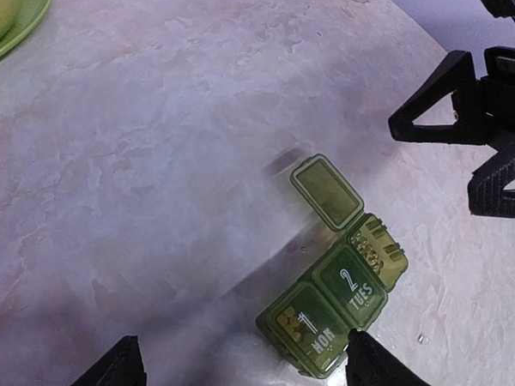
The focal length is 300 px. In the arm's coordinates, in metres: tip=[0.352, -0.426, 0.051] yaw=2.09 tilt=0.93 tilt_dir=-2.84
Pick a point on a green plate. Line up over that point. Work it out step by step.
Green plate: pixel (35, 8)
Where the gripper would land: (220, 346)
Error right in the image ≈ -0.162 m
Error up in the image ≈ 0.219 m
Image right, in the arm's axes = (cos(yaw), sin(yaw)) = (cos(2.09), sin(2.09)) = (-0.496, 0.868)
Image up, in the arm's axes = (-sin(yaw), cos(yaw)) = (-0.868, -0.496)
Move = error right × image right + error up × image up = -0.162 × (-0.496, 0.868) + 0.219 × (-0.868, -0.496) = (-0.110, -0.249) m
Target = tip + move = (0.352, -0.426) + (-0.110, -0.249) = (0.242, -0.675) m
Length of the move = √((-0.110)² + (-0.249)²) = 0.272 m
Already lined up (within 0.02 m)? 0.272 ≥ 0.02, so no
